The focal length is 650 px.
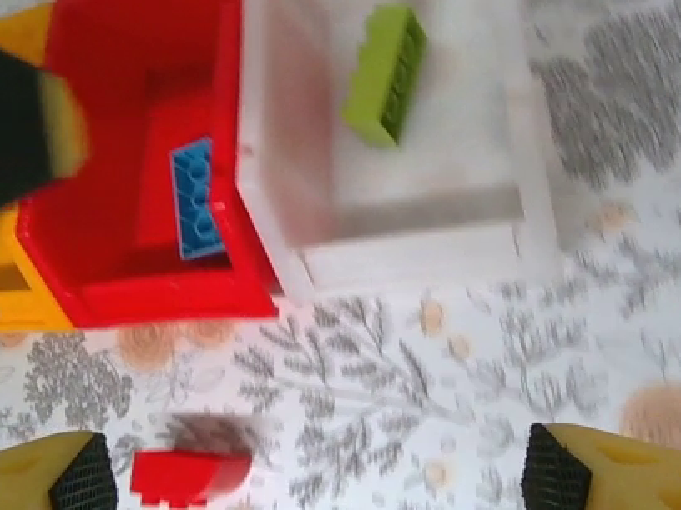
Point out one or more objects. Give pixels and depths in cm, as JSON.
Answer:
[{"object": "red brick", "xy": [189, 477], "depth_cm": 29.8}]

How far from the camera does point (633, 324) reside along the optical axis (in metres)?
0.274

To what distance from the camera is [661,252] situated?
276mm

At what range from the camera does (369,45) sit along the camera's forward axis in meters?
0.314

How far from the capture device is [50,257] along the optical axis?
0.319 metres

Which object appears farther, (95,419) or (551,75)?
(95,419)

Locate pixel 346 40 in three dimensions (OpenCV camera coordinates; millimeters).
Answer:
(3, -120, 359)

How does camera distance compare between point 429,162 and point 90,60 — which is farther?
point 90,60

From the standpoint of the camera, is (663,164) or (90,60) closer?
(663,164)

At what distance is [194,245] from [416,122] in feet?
0.432

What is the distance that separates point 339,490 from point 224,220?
5.26 inches

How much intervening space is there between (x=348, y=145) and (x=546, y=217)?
5.00 inches

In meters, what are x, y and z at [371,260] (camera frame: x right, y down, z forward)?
(0.013, 0.002, 0.280)

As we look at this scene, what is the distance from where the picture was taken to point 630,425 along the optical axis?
0.873 feet

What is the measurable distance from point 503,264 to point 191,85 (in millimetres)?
228

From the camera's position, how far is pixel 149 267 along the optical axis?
369 mm

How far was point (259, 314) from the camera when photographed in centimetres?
30.3

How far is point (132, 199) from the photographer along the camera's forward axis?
379 millimetres
